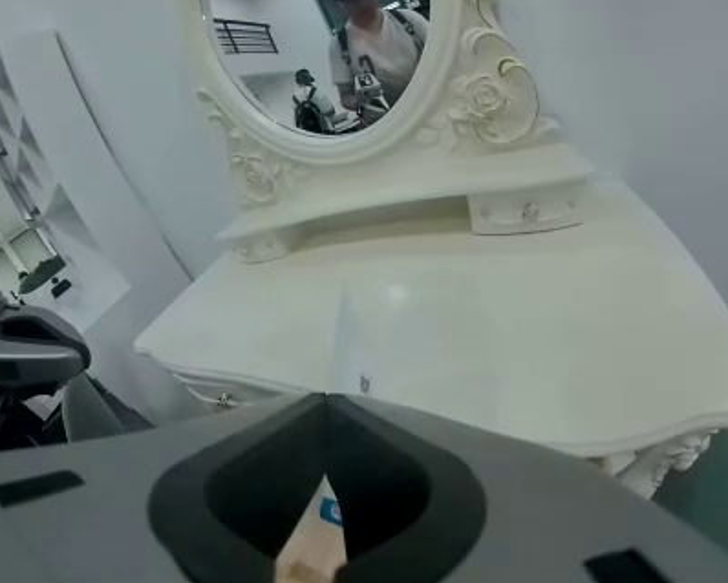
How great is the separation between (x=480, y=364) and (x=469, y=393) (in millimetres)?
33

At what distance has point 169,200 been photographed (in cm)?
84.7

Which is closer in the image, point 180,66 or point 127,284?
point 180,66

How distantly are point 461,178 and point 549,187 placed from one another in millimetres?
128

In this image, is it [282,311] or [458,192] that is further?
[282,311]

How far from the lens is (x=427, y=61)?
35.3 centimetres

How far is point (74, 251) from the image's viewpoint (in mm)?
1048

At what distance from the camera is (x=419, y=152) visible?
1.525 feet

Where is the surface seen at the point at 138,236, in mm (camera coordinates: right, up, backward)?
(-931, 211, -905)

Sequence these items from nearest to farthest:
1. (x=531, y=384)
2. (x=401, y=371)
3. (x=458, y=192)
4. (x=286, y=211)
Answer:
(x=531, y=384)
(x=401, y=371)
(x=458, y=192)
(x=286, y=211)

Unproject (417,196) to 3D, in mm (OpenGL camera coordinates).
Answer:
(85, 144, -406)

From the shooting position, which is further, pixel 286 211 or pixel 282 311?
pixel 286 211

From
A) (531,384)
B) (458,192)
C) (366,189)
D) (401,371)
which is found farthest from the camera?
(366,189)

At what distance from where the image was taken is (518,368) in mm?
245

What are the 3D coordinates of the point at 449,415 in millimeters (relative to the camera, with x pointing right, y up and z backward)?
(76, -110, -235)

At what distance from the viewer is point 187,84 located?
515 millimetres

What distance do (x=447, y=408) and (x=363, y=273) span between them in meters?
0.26

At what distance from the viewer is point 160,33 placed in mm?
417

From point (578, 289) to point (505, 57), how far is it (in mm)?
351

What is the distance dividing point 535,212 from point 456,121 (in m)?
0.20

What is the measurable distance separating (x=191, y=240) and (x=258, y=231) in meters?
0.64

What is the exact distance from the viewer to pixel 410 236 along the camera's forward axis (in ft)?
1.61

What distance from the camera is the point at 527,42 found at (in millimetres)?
294
